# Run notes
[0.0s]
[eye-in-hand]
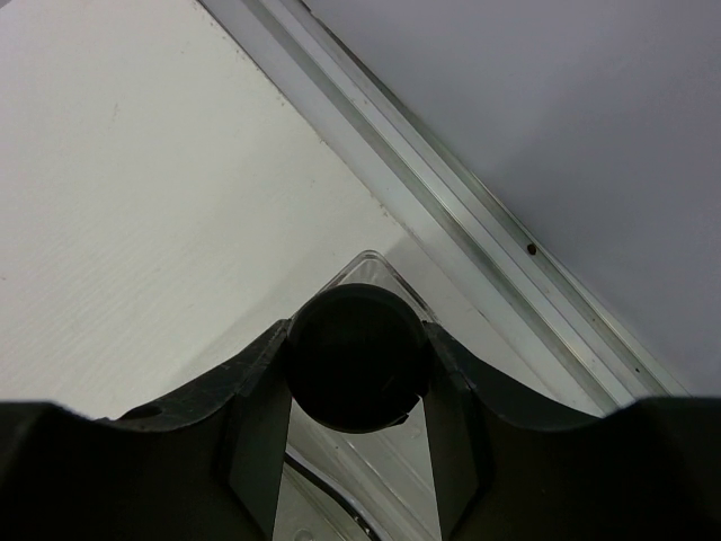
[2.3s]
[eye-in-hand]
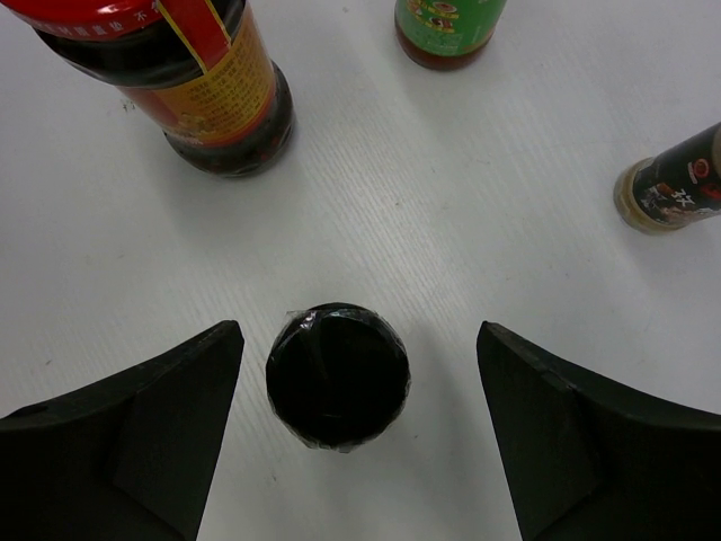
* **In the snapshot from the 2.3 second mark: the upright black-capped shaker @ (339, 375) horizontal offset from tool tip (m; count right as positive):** -0.004
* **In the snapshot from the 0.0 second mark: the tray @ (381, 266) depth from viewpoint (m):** 0.245
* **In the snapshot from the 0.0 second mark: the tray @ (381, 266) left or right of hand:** right
